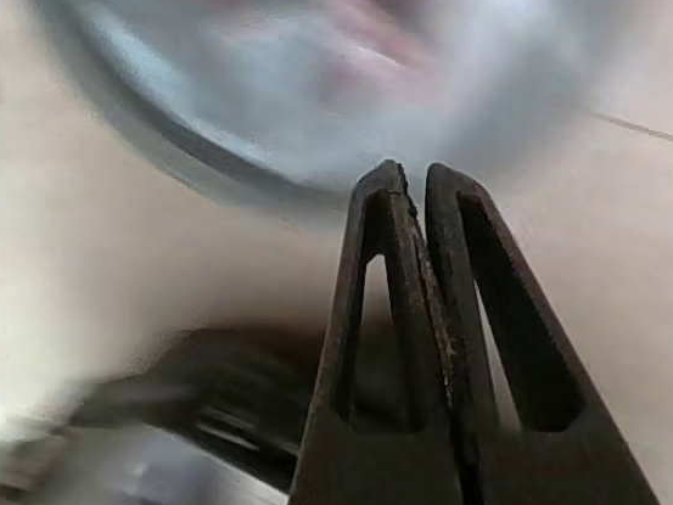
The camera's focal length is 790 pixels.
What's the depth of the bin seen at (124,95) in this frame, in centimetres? approximately 37.2 cm
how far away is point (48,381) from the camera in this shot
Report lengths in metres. approximately 1.049 m
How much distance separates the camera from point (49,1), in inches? approximately 13.8 in
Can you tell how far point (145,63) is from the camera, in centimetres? approximately 37.2 cm
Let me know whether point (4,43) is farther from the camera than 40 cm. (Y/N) Y
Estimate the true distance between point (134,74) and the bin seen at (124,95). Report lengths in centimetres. approximately 1.1 cm
